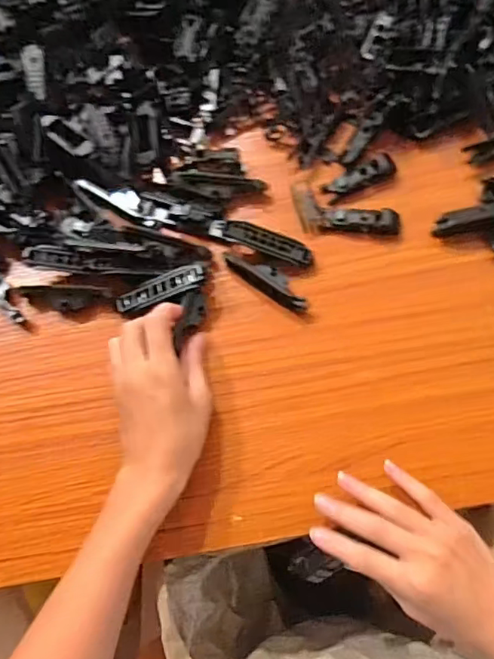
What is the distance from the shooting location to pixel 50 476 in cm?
42.8

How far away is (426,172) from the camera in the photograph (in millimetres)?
476

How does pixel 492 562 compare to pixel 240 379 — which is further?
pixel 240 379

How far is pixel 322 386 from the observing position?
0.429m

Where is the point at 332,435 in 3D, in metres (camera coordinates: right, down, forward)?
(0.067, 0.083, 0.414)

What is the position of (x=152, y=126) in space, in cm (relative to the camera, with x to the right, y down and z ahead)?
(-7.4, -16.2, 47.6)

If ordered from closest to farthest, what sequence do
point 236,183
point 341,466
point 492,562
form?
point 492,562, point 341,466, point 236,183

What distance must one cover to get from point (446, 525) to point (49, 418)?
1.024 ft

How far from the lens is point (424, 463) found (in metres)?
0.399

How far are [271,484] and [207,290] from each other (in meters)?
0.166

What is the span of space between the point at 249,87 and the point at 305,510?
14.36 inches

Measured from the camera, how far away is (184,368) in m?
0.422

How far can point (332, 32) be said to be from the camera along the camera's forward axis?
1.621 ft

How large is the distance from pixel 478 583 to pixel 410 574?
43mm

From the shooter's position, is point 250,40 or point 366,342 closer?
point 366,342

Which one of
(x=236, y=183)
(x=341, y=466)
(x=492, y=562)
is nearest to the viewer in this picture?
(x=492, y=562)

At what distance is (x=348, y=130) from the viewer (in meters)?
0.490

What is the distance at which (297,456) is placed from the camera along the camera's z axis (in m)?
0.413

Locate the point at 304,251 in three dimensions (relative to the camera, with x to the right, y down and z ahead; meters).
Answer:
(0.048, -0.062, 0.454)

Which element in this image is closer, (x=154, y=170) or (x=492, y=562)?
(x=492, y=562)

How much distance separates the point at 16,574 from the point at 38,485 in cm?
6.7

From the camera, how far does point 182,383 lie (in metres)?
0.403

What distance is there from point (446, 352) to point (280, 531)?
19.3cm
